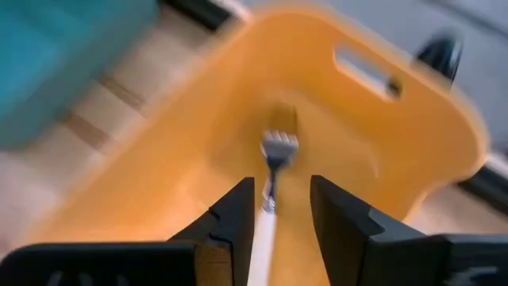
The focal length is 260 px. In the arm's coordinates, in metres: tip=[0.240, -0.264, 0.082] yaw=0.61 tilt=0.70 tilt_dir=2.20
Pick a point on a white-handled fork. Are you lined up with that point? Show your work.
White-handled fork: at (271, 171)
Spot straight below the gripper: (273, 207)
Gap right in the picture ≈ -0.002 m
Gap up in the picture ≈ 0.026 m
Picture right, in the arm's axes = (cos(yaw), sin(yaw)) = (cos(0.61), sin(0.61)) = (0.820, 0.573)
Picture up, in the arm's axes = (-sin(yaw), cos(yaw)) = (-0.573, 0.820)
Move = gap right × picture right + gap up × picture up = -0.002 × (0.820, 0.573) + 0.026 × (-0.573, 0.820) = (-0.017, 0.020) m
Target = tip + move = (0.240, -0.264) + (-0.017, 0.020) = (0.223, -0.244) m
Length of the move = √((-0.017)² + 0.020²) = 0.026 m
Lined up (within 0.02 m)? 0.026 ≥ 0.02, so no
